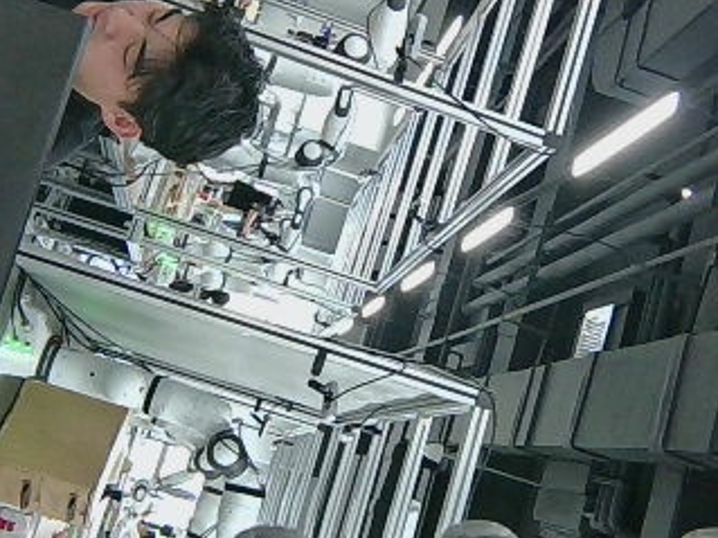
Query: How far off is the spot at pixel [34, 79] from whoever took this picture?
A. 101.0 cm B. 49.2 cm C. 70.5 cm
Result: C
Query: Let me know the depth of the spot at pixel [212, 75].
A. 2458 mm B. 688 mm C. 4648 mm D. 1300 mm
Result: D
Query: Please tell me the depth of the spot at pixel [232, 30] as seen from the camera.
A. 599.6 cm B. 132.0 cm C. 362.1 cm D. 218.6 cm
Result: B
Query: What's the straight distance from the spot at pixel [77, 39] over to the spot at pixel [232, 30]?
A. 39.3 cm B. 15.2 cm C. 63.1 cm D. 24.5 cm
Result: C
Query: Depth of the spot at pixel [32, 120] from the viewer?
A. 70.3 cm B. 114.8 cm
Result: A
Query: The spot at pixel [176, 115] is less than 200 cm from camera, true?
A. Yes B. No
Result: A
